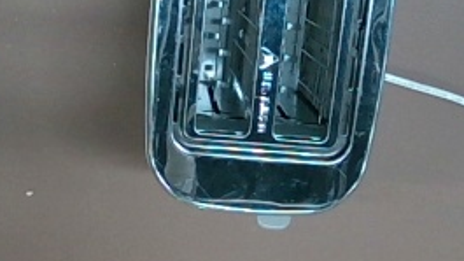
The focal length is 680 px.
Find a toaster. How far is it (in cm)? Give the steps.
Location: (275, 44)
Opposite edges: (150, 21), (392, 30)
Apparent size = sqrt((392 - 150)**2 + (30 - 21)**2) = 242 px
Actual size ~ 15.6 cm
Depth = focal length * actual size / apparent size = 680 * 15.6 / 242 = 43.8 cm
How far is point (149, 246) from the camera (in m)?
0.648
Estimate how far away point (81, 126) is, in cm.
62.6
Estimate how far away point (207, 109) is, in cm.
50.8
